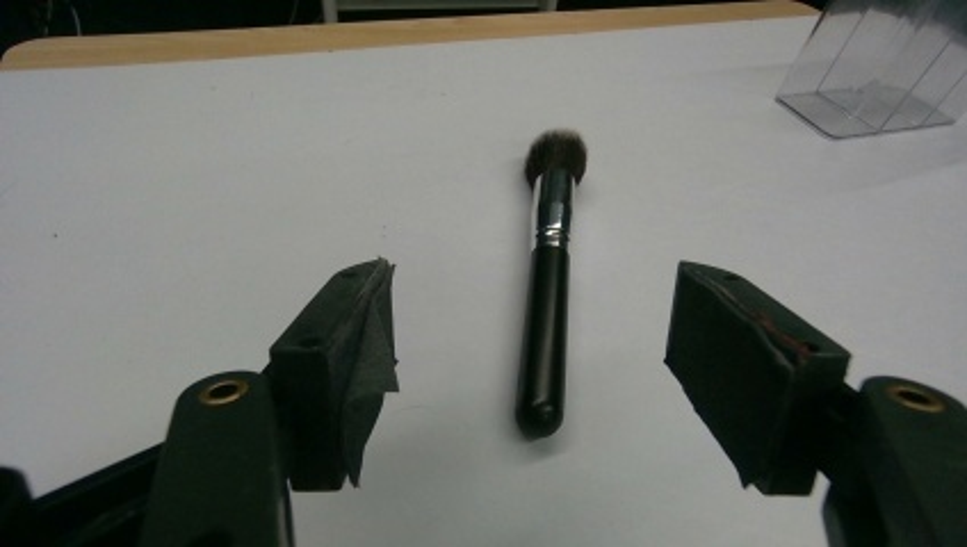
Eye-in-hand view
The true width of the brush handle is 15 mm.
The true width of the chrome ferrule is 16 mm.
